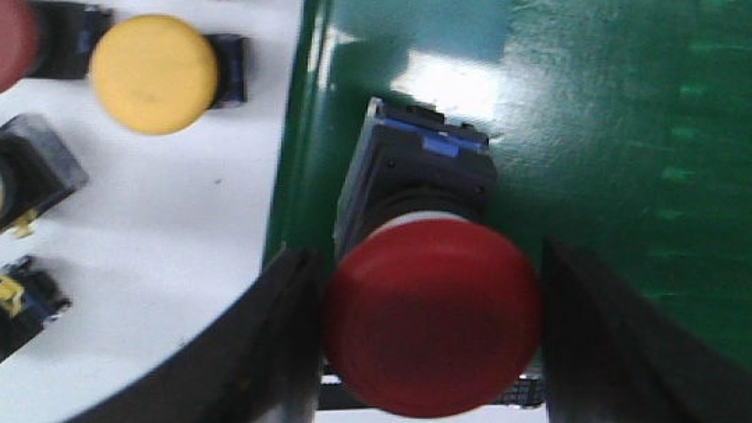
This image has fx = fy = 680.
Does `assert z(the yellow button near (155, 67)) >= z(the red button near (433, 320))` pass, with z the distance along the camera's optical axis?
yes
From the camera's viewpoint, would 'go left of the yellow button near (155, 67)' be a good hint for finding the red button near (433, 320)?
no
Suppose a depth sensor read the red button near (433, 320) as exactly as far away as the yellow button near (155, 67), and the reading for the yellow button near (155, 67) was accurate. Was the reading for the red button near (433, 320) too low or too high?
too high
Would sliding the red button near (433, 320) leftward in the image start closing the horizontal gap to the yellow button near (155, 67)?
yes
